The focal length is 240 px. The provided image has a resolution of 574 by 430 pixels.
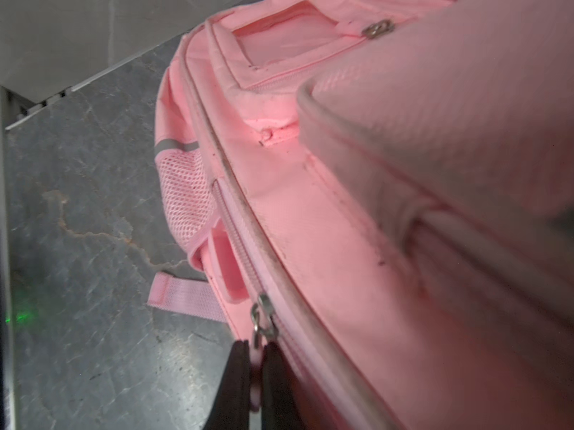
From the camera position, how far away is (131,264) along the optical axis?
20.7cm

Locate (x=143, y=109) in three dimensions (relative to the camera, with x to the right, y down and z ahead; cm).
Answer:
(-17.2, -11.9, 26.8)

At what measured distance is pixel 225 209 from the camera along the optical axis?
0.10m

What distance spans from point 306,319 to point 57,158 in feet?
1.11

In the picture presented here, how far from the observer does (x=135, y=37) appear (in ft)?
1.15

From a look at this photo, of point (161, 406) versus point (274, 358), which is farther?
point (161, 406)

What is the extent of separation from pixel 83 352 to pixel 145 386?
6.5 centimetres

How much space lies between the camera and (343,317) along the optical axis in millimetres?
88

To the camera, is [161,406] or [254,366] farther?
[161,406]

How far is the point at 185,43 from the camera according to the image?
0.17 metres

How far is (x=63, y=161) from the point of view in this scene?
249 millimetres

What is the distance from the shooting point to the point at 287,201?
95mm

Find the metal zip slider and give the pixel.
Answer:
[262, 316]

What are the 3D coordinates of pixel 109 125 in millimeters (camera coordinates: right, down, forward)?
(-212, -101, 263)

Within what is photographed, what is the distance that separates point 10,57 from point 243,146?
43.8 cm

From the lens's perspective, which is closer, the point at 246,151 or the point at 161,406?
the point at 246,151

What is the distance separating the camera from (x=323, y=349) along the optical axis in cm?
7.9

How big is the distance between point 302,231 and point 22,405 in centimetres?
27.6
